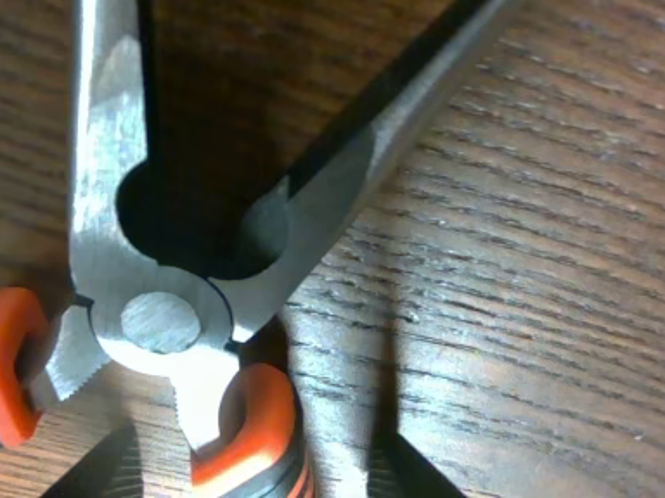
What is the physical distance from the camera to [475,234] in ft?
0.26

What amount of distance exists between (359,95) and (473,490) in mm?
78

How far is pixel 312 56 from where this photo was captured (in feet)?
0.20

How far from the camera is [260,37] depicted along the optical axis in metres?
0.06

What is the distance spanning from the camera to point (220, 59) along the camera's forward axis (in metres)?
0.06

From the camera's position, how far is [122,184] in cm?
5.5

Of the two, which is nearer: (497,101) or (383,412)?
(497,101)

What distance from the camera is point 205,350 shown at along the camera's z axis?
6.5 centimetres

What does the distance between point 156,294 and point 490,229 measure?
0.145ft

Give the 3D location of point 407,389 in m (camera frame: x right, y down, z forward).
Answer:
(0.012, 0.022, 0.092)

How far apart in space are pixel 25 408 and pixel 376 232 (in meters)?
0.05

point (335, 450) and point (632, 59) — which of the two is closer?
point (632, 59)

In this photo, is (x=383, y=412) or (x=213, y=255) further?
(x=383, y=412)

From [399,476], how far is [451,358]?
20 mm

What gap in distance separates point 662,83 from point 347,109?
0.04 metres

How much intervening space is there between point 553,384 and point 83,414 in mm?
76

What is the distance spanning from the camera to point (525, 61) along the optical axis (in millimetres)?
66

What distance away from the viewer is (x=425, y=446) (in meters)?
0.10

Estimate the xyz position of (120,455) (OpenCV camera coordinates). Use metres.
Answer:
(-0.031, 0.030, 0.078)

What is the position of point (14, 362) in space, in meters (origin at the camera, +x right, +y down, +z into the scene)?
(-0.040, 0.014, 0.065)

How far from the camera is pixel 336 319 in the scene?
83 millimetres
